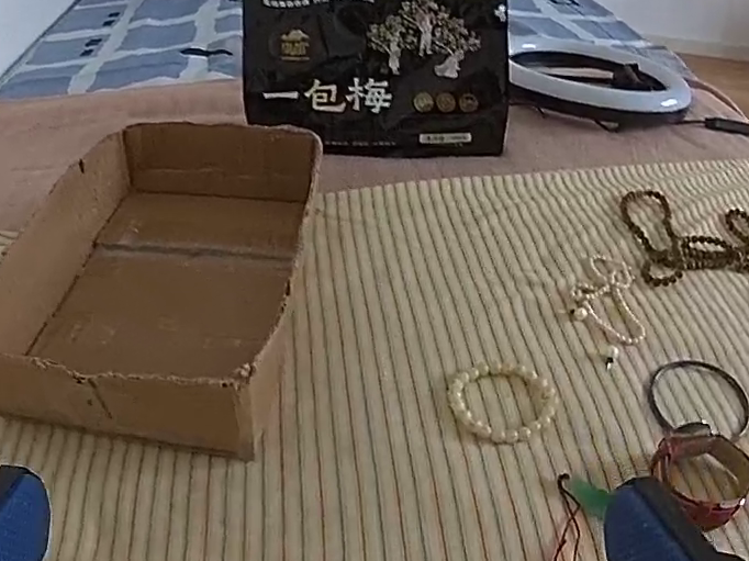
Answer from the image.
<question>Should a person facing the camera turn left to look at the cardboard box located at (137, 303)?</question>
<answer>no</answer>
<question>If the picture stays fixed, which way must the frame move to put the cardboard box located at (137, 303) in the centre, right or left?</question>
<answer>left</answer>
